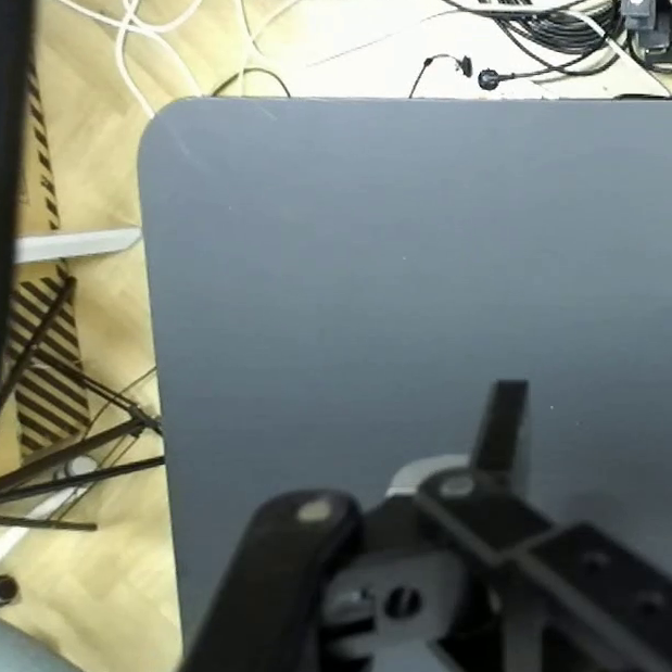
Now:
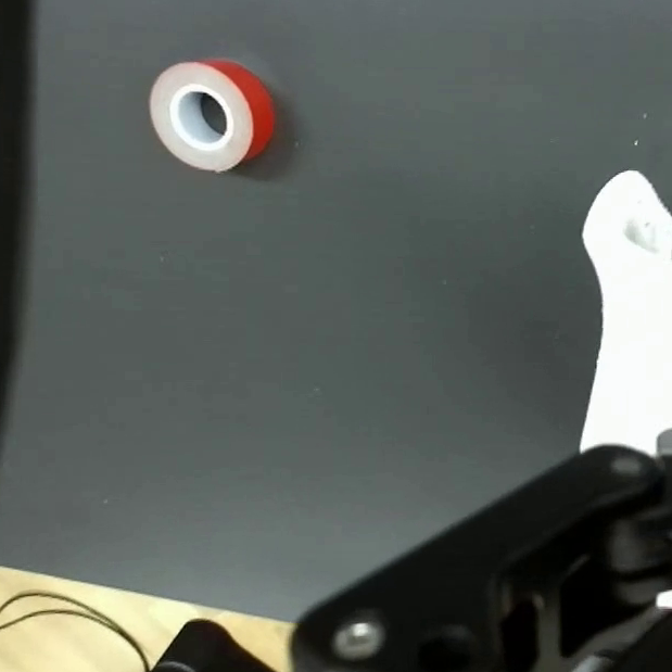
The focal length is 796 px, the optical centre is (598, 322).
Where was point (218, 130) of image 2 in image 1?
hidden
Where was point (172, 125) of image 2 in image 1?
hidden
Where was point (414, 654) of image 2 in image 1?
on the gripper
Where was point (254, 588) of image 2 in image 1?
out of view
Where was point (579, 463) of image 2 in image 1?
on the gripper
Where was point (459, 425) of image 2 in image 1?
out of view
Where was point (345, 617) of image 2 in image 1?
on the gripper
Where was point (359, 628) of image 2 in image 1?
on the gripper
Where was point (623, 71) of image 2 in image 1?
out of view
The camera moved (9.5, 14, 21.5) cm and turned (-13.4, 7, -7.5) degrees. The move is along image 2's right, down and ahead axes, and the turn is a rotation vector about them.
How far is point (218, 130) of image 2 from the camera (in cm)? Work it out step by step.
In image 1: hidden, so can't triangulate
Depth ≈ 41.2 cm
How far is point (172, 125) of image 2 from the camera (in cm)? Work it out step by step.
In image 1: hidden, so can't triangulate
Depth ≈ 39.2 cm
